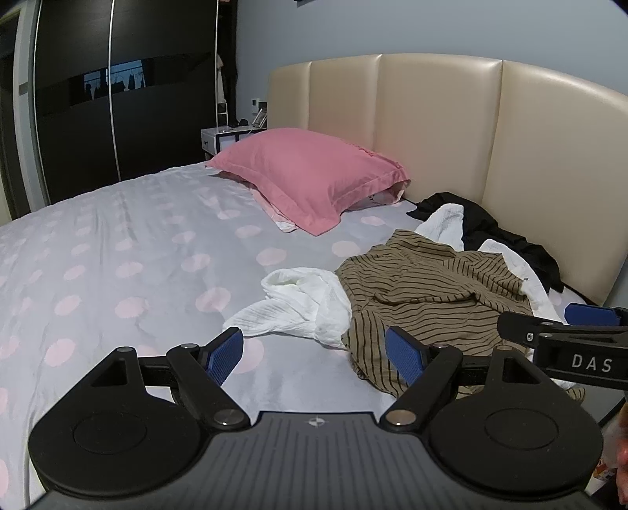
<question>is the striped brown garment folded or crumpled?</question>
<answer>It's crumpled in a loose heap on the bed.</answer>
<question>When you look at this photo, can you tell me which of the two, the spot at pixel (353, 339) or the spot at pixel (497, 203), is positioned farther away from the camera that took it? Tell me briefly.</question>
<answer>Farther: the spot at pixel (497, 203)</answer>
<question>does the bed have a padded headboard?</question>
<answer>Yes, there's a cream padded headboard against the wall.</answer>
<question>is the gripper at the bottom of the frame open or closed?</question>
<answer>open</answer>
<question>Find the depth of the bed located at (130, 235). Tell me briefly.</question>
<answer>Estimated at 67.9 cm.</answer>
